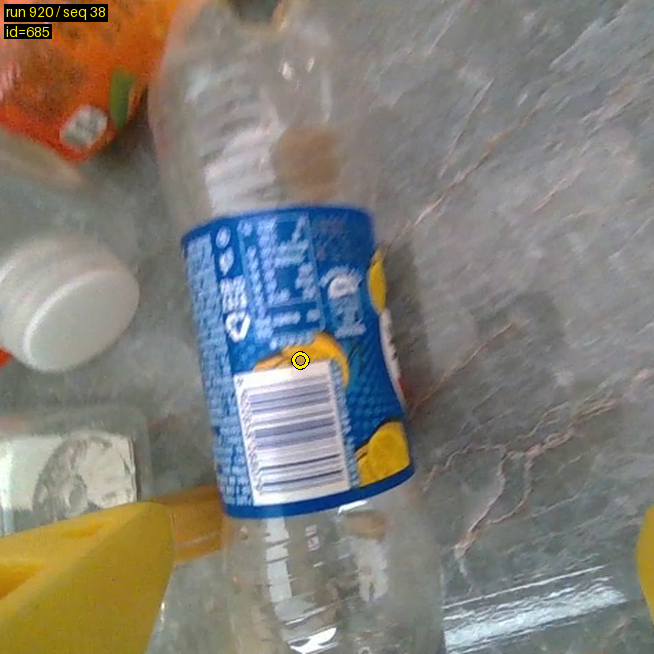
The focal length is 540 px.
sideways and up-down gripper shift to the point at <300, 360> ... Left: 1.0 inches / up: 0.3 inches.
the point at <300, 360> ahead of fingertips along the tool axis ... 1.9 inches.
